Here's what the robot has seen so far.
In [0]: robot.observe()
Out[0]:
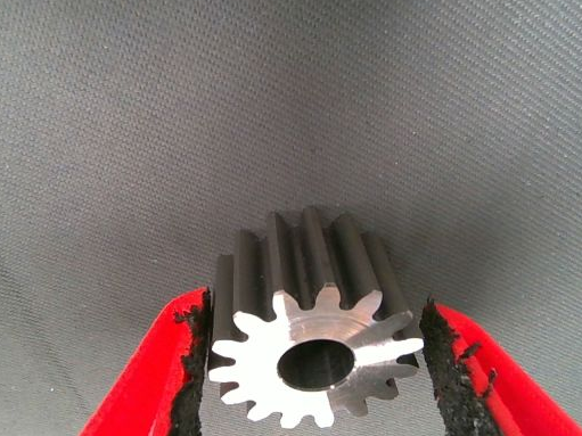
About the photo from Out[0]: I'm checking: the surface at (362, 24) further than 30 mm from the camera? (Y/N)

Y

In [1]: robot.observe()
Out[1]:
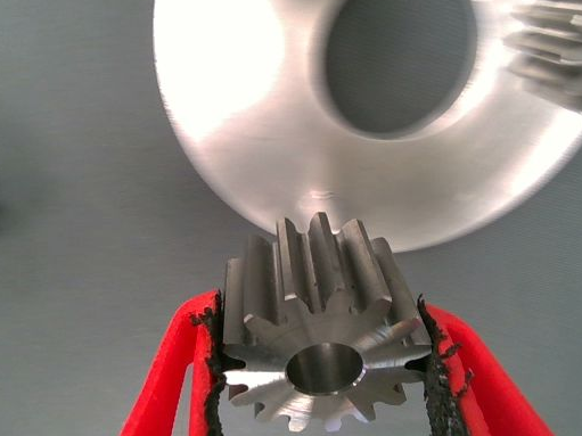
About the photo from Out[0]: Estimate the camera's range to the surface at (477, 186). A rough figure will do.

99 mm

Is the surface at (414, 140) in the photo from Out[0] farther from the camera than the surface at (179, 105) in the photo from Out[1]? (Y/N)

N

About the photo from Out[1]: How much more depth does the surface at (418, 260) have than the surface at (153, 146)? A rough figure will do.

35 mm

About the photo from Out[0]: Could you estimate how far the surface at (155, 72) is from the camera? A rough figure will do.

78 mm

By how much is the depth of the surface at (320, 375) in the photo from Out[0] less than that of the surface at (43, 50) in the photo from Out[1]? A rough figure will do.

35 mm

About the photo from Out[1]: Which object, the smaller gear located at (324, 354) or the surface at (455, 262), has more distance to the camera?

the surface at (455, 262)

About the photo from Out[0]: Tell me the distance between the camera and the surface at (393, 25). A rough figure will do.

78 mm

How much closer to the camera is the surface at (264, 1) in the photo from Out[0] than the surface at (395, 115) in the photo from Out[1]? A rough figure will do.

74 mm

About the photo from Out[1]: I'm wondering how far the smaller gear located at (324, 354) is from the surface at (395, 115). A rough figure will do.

89 mm

